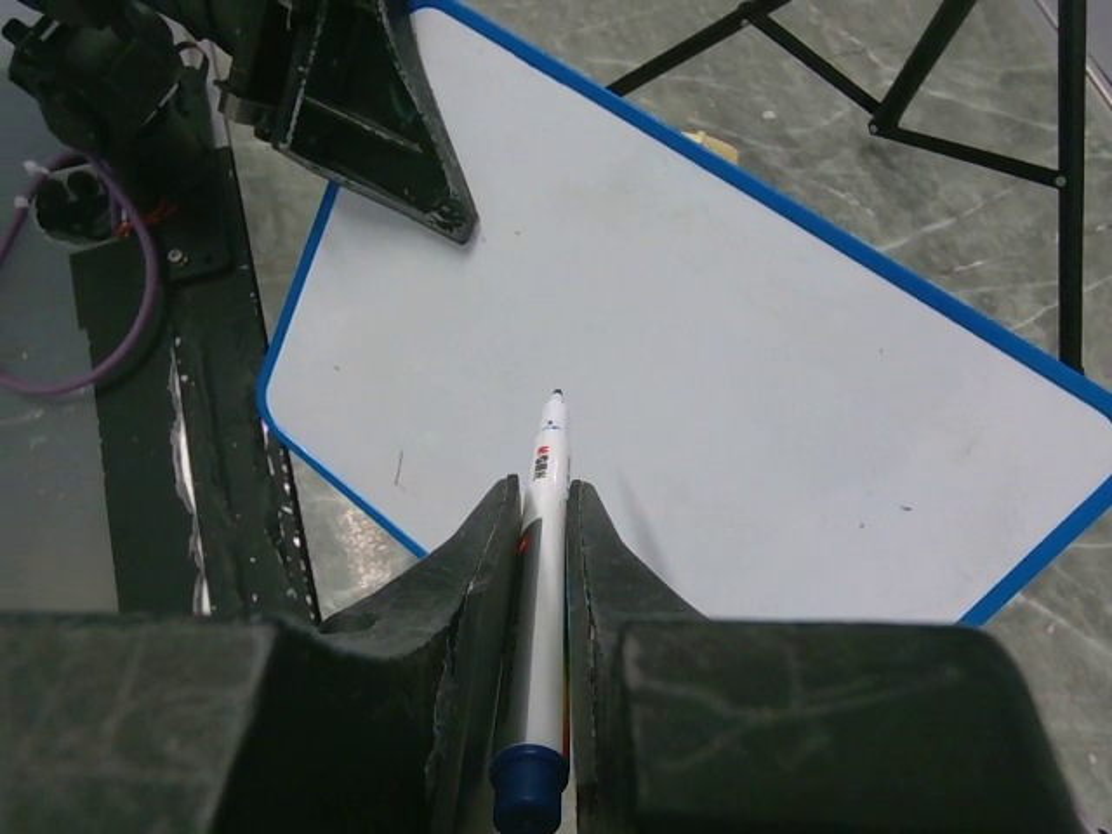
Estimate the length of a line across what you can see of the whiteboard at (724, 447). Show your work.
Physical size ≈ 29.4 cm
Edge pixels: (322, 209), (997, 608)
Apparent size = √((997 - 322)² + (608 - 209)²) = 784 px
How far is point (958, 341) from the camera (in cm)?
20.2
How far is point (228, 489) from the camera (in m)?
0.455
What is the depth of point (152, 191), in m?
0.502
